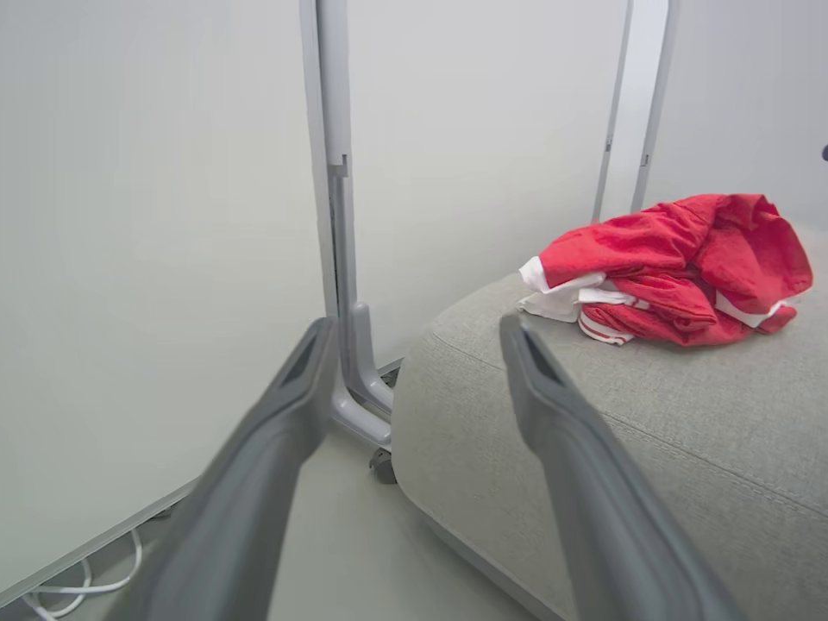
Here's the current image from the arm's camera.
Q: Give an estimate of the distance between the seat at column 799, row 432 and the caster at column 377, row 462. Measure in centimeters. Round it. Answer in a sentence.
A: The straight-line distance between the seat at column 799, row 432 and the caster at column 377, row 462 is 57 centimetres.
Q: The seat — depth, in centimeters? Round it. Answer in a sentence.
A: The camera sees the seat at a depth of 29 centimetres.
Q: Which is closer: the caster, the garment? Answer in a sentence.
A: Depth-wise, of the caster and the garment, the nearer is the garment.
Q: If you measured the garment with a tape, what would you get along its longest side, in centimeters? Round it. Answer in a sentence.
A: The longest measurement of the garment is around 27 centimetres.
